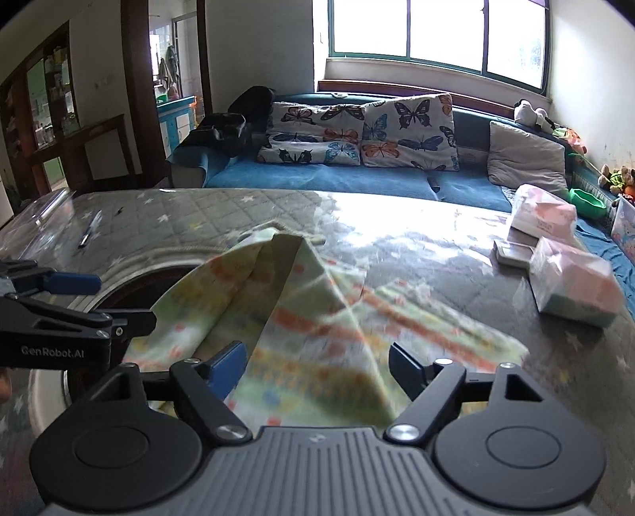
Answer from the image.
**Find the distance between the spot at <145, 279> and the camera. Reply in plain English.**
The camera sees the spot at <145, 279> at a depth of 0.31 metres.

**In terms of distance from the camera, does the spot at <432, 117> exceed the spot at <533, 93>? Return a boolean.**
false

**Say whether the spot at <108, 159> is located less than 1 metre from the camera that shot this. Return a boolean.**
false

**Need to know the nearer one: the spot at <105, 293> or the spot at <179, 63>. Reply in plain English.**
Out of the spot at <105, 293> and the spot at <179, 63>, closest to the camera is the spot at <105, 293>.

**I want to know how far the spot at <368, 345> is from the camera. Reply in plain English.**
Relative to the camera, the spot at <368, 345> sits at a depth of 0.23 metres.

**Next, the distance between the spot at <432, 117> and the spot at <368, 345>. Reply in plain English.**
The spot at <432, 117> and the spot at <368, 345> are 1.71 metres apart.

